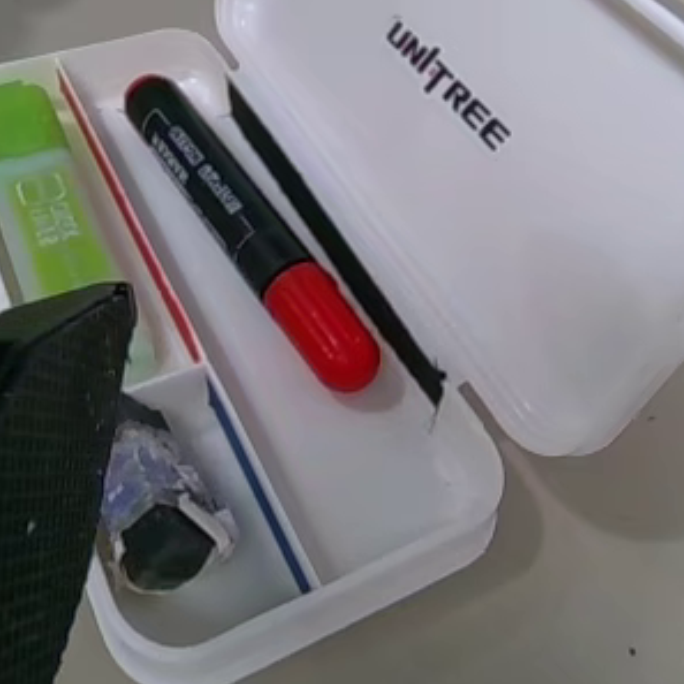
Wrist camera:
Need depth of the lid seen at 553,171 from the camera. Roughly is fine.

196 mm.

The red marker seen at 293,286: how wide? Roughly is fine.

16 mm.

